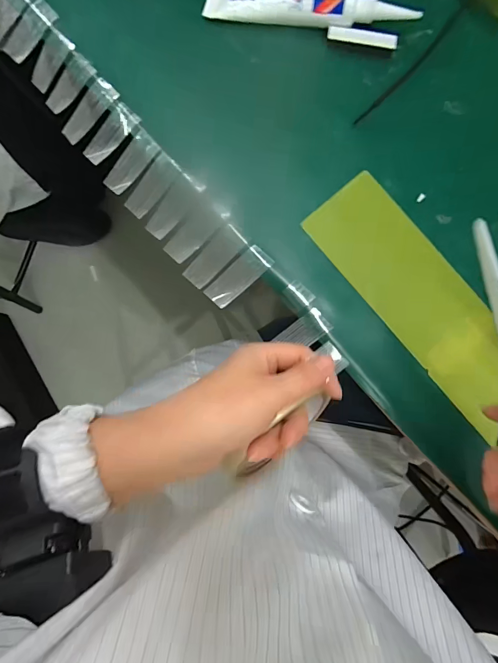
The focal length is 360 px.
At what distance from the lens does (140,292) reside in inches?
38.10

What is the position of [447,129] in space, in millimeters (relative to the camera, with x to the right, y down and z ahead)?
(153, -156, 273)

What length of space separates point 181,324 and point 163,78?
0.74m

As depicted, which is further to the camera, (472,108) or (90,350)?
(90,350)

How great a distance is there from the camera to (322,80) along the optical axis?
27.6cm

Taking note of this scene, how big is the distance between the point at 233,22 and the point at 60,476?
12.89 inches

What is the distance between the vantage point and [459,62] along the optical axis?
27.3 cm

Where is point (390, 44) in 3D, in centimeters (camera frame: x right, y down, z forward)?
(10.5, -21.4, 26.4)

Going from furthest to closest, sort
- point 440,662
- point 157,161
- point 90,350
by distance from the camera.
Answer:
point 90,350 → point 157,161 → point 440,662

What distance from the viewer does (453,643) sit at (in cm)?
20.7

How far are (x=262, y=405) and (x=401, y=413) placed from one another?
0.13 metres

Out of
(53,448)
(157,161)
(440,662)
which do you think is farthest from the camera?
(157,161)

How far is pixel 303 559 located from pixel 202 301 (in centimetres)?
84.5

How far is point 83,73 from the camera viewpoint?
0.27m

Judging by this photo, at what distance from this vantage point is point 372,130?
27.7 cm

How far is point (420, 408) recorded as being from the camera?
26.2 cm

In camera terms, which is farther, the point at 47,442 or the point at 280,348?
the point at 280,348

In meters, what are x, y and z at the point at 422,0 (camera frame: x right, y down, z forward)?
(0.127, -0.242, 0.259)

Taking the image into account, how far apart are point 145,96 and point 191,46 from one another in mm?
51

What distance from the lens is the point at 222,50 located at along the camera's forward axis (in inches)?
10.84

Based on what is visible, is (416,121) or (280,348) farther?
(416,121)

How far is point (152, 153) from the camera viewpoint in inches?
10.34

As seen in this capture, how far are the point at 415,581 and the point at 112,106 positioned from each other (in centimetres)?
39.9
